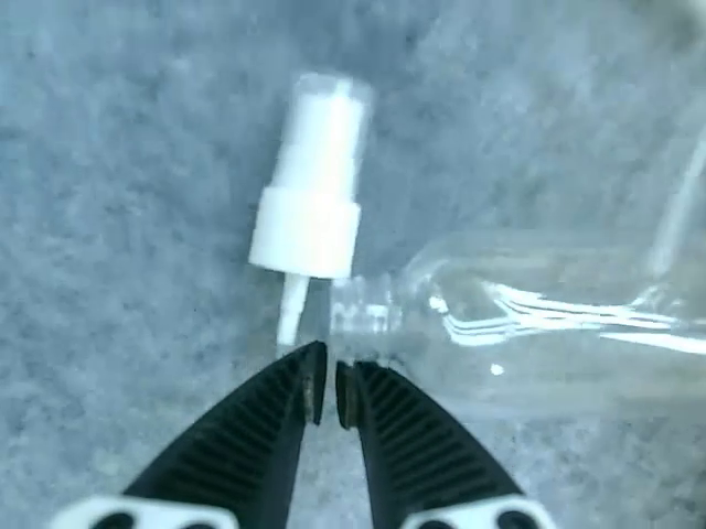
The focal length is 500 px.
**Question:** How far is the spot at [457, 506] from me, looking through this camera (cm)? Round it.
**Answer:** 8 centimetres

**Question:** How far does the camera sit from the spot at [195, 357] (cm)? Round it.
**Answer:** 13 centimetres

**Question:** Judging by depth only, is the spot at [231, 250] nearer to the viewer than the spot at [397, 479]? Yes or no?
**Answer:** no

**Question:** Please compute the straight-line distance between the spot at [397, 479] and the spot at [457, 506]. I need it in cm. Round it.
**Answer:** 1 centimetre

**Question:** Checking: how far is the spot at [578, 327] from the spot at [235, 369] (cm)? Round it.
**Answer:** 9 centimetres

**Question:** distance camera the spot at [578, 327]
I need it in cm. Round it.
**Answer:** 14 centimetres

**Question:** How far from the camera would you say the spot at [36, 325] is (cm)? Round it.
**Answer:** 12 centimetres

